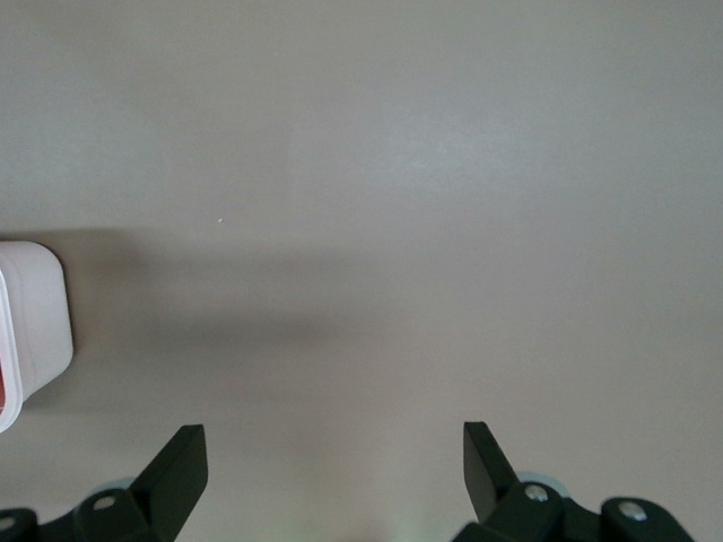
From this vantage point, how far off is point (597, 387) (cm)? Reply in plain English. 62.5 centimetres, roughly.
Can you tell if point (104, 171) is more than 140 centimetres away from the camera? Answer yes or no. No.
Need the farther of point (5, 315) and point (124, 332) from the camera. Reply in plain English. Point (124, 332) is the farther one.
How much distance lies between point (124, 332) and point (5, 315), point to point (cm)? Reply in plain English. 16.4 centimetres
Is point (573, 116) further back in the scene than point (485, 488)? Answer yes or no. Yes.
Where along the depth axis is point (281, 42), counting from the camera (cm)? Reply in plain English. That's 54.8 centimetres.
